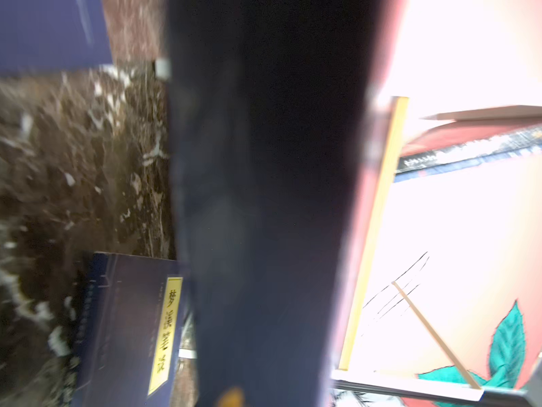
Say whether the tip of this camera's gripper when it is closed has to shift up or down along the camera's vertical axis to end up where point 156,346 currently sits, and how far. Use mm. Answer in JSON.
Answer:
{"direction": "down", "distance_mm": 65}

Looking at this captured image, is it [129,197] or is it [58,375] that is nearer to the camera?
[58,375]

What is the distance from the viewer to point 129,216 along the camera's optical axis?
162mm

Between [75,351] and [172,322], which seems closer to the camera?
[75,351]

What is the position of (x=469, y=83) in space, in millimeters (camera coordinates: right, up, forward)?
(412, 233, 521)

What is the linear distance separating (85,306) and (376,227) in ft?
0.749

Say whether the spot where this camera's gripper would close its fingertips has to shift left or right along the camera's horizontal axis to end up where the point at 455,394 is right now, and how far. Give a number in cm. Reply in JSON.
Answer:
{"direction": "right", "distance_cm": 22.0}

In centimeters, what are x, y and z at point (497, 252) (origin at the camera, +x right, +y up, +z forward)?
(59.2, -12.2, 64.5)

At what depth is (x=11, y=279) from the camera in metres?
0.083

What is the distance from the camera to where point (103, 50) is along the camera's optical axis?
0.110 metres

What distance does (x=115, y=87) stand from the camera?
140 millimetres

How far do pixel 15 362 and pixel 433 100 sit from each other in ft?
2.263

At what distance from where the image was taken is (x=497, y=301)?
68.6 centimetres

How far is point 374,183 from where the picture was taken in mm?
213

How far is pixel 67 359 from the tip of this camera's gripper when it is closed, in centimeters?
10.6

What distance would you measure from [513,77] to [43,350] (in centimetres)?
79.8

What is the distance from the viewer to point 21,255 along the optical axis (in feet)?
0.286

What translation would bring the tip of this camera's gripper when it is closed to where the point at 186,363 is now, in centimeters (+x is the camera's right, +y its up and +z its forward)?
(-11.3, -16.1, 22.0)

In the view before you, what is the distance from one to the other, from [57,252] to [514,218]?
2.876 ft

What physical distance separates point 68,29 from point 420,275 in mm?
798

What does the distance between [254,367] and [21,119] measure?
125 millimetres

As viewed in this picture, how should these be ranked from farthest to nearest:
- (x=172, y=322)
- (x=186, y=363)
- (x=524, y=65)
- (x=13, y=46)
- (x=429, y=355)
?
(x=429, y=355), (x=524, y=65), (x=186, y=363), (x=172, y=322), (x=13, y=46)

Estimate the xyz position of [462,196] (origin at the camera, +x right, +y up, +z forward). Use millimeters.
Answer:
(466, 15, 599)

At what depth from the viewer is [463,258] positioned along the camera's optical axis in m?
0.649

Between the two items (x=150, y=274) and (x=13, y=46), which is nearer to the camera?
(x=13, y=46)

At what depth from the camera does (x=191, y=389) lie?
0.345 metres

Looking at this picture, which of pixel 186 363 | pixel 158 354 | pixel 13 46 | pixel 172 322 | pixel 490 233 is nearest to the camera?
pixel 13 46
